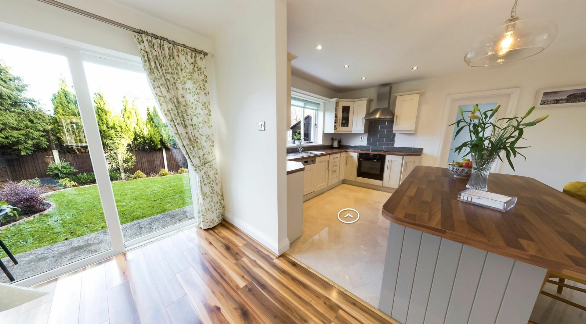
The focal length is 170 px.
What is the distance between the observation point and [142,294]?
4.27ft

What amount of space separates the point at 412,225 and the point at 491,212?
514 mm

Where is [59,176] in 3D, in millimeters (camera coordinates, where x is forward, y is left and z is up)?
(1408, 1989, -125)

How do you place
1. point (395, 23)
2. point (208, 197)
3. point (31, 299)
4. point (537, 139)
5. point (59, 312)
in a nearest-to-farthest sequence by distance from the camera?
point (31, 299)
point (59, 312)
point (395, 23)
point (208, 197)
point (537, 139)

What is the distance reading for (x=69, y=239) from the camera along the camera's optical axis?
151 centimetres

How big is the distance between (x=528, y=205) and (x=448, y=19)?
173cm

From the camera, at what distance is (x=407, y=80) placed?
3375 millimetres

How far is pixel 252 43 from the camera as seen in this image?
4.99ft

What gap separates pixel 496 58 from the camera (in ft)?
4.36

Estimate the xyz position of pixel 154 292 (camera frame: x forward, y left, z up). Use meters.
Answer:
(1.32, 1.11, -1.04)

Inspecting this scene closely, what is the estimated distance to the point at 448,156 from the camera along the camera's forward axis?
3250 millimetres

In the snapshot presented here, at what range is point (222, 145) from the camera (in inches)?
83.7

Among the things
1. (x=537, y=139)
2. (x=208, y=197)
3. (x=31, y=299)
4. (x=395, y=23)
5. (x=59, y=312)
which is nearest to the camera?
(x=31, y=299)

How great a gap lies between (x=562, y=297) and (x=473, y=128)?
4.91 ft

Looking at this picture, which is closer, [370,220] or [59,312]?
[59,312]

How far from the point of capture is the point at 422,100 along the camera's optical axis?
3.32 m

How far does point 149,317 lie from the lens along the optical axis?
1.15 metres

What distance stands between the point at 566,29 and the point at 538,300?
2.62 meters

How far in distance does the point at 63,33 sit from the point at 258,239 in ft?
7.82

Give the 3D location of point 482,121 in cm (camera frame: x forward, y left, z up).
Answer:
(112, -128, 28)

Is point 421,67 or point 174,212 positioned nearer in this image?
point 174,212

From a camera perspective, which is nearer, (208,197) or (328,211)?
(208,197)

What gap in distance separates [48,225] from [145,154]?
87cm
